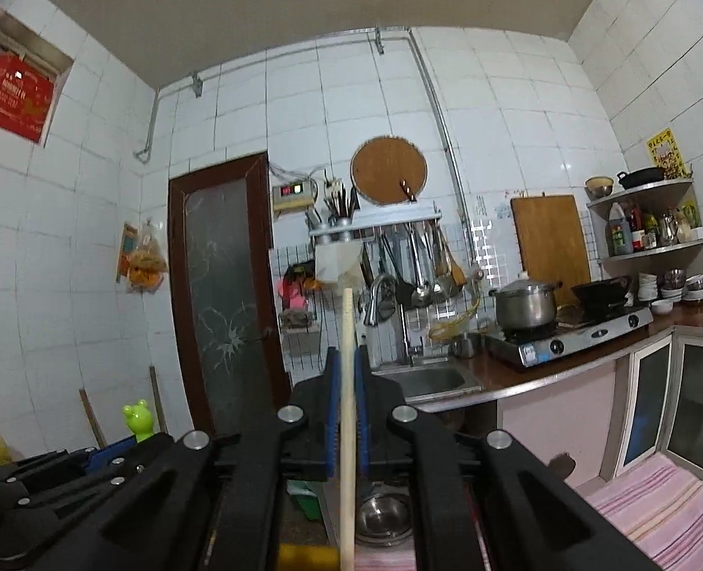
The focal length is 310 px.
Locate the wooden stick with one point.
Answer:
[348, 421]

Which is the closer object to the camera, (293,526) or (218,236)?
(293,526)

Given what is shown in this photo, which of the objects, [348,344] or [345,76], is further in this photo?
[345,76]

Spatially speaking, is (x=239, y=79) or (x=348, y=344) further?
(x=239, y=79)

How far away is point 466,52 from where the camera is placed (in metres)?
1.39

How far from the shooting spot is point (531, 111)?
135.0 centimetres

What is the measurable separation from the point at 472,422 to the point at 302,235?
42.41 inches

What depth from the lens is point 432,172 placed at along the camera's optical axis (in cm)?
138.5

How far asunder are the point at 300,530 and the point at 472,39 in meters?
2.92

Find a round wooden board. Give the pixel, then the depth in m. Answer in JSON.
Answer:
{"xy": [389, 170], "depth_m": 1.384}

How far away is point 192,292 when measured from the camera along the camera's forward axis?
149.9 cm

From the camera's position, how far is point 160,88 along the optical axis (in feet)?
5.02

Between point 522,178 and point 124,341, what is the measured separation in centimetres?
228.6

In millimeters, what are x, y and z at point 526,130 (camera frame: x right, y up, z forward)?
(985, 853, 1350)

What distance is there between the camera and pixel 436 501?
0.165 ft

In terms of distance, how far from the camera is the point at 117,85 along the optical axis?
1.17 metres

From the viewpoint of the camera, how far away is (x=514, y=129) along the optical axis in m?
1.36

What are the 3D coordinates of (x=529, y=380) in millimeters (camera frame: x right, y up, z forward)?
(534, -288, 775)

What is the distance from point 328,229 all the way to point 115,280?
1197 millimetres
